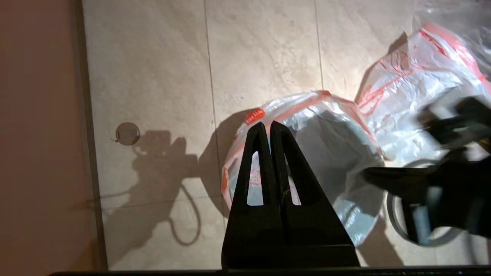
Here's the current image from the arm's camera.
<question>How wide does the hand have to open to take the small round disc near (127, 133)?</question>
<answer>5.8 cm.</answer>
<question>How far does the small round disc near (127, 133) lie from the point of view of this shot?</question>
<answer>59.7 cm.</answer>
